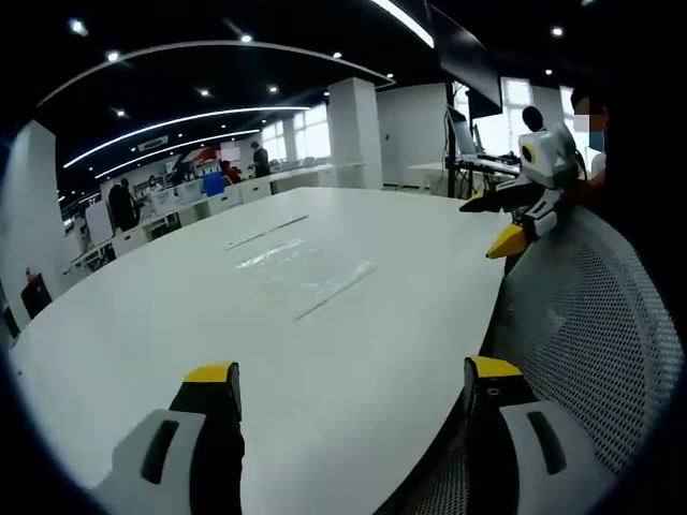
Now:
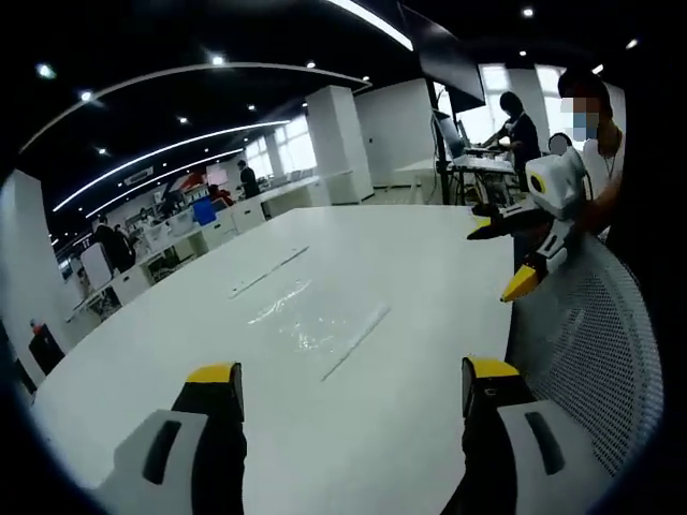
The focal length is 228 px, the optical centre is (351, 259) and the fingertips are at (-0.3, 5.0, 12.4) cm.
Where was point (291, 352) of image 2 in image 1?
[272, 295]
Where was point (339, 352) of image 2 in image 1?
[320, 297]
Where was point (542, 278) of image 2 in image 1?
[531, 241]
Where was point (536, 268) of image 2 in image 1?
[523, 226]
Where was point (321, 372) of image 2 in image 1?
[298, 313]
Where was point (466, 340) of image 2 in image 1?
[450, 300]
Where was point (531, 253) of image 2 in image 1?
[520, 215]
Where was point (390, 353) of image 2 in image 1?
[369, 304]
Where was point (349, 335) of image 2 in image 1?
[332, 284]
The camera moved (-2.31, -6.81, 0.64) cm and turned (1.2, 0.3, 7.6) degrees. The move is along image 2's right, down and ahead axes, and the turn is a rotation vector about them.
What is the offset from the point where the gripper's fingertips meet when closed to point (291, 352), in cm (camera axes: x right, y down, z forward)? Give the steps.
Match in image 1: (272, 295)
Lens distortion: too large to triangulate
Depth ≈ 33.1 cm
Right of the camera ≈ -9.5 cm
Down from the camera ≈ 14.7 cm
From the fingertips = (right, down, depth) − fingertips = (-9.5, 14.7, 33.1) − (-0.3, 5.0, 12.4) = (-9.2, 9.7, 20.7) cm
Between the fingers? no
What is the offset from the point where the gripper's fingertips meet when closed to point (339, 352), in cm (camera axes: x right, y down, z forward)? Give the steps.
Match in image 1: (320, 297)
Lens distortion: too large to triangulate
Depth ≈ 31.5 cm
Right of the camera ≈ -1.8 cm
Down from the camera ≈ 13.6 cm
From the fingertips = (right, down, depth) − fingertips = (-1.8, 13.6, 31.5) − (-0.3, 5.0, 12.4) = (-1.5, 8.6, 19.1) cm
Between the fingers? no
